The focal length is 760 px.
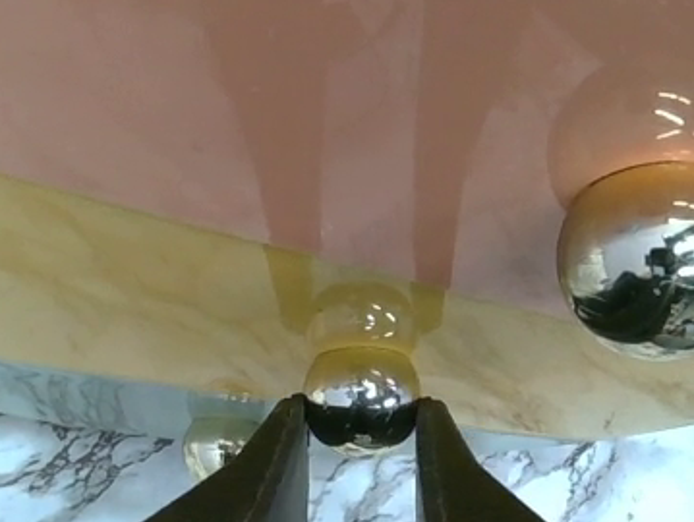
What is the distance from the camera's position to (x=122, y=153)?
0.090 m

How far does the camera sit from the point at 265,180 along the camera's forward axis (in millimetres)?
94

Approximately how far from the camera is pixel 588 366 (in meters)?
0.149

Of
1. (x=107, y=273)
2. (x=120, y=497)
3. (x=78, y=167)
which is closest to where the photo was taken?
(x=78, y=167)

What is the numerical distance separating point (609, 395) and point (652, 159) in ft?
0.321

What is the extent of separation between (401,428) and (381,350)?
1.5cm

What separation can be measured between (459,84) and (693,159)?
0.095 feet

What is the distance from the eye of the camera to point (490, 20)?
0.227 ft

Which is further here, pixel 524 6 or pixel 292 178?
pixel 292 178

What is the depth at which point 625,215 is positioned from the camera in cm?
8.1

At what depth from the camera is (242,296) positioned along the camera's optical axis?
0.127 metres

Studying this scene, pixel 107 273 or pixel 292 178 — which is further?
pixel 107 273

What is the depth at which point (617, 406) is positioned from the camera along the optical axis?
17.7 cm

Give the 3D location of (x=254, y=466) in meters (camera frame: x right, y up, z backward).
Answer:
(-0.013, -0.029, -0.106)

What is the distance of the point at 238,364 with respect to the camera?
0.530ft

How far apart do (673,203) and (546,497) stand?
0.913ft

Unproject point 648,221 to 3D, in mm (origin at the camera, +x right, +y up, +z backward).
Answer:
(32, 4, -80)

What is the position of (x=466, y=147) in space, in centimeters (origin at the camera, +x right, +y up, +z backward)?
(1.3, 1.3, -8.5)

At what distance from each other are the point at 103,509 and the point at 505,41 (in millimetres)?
220

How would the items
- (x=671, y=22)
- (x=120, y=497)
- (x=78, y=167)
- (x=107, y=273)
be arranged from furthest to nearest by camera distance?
(x=120, y=497)
(x=107, y=273)
(x=78, y=167)
(x=671, y=22)

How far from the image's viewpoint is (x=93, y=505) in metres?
0.243

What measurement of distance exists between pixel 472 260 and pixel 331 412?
4.5cm
